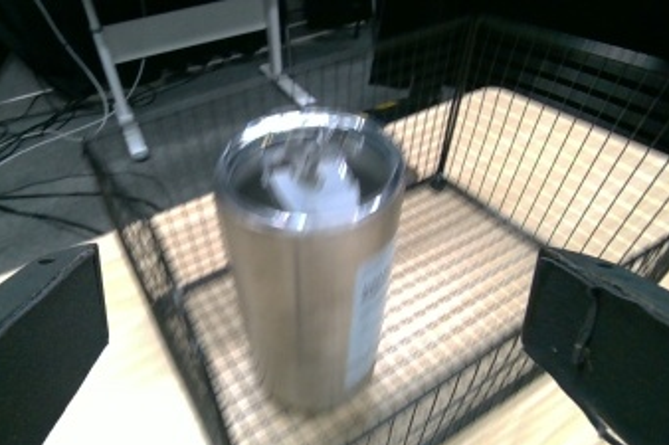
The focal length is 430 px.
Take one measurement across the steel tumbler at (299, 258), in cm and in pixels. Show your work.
Physical size ≈ 7.9 cm
Endpoints: (225, 246), (389, 273)
Apparent size = √((389 − 225)² + (273 − 246)²) = 166 px
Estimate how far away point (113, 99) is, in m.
2.02
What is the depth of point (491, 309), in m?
0.33
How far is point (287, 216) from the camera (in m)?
0.17
